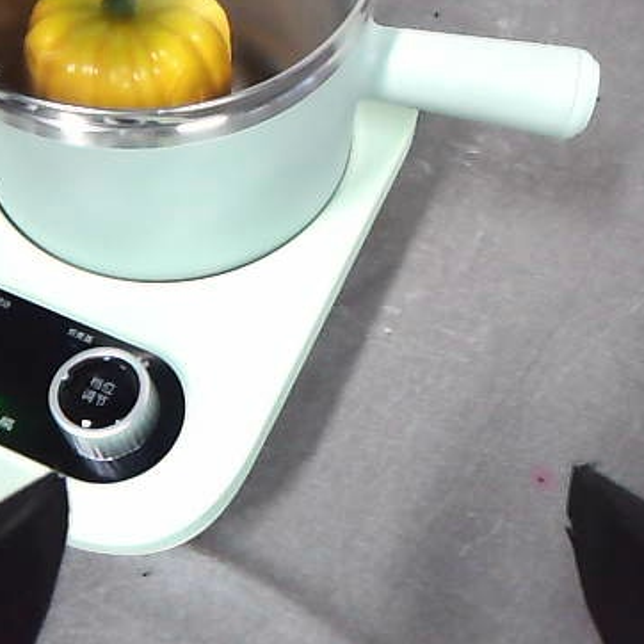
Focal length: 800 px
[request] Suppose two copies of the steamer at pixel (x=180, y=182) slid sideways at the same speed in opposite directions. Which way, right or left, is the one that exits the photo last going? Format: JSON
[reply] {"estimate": "right"}
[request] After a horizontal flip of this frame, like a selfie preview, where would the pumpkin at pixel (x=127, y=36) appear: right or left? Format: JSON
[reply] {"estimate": "right"}
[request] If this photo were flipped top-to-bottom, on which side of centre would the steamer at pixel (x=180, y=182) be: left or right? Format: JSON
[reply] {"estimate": "left"}
